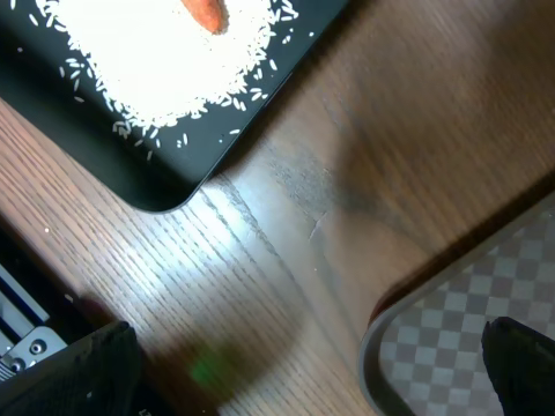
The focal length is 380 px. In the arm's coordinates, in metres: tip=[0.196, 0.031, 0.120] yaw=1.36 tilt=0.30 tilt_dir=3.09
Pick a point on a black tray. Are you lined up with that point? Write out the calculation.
Black tray: pixel (12, 52)
Spot straight below the gripper: (316, 230)
Error right in the picture ≈ -0.181 m
Error up in the picture ≈ 0.103 m
Picture right, in the arm's axes = (cos(yaw), sin(yaw)) = (cos(1.36), sin(1.36)) = (0.209, 0.978)
Picture up, in the arm's axes = (-sin(yaw), cos(yaw)) = (-0.978, 0.209)
Move = error right × picture right + error up × picture up = -0.181 × (0.209, 0.978) + 0.103 × (-0.978, 0.209) = (-0.139, -0.155) m
New position = tip + move = (0.196, 0.031) + (-0.139, -0.155) = (0.057, -0.124) m
Distance to move = √((-0.139)² + (-0.155)²) = 0.208 m
Lined up (within 0.02 m)? 0.208 ≥ 0.02, so no
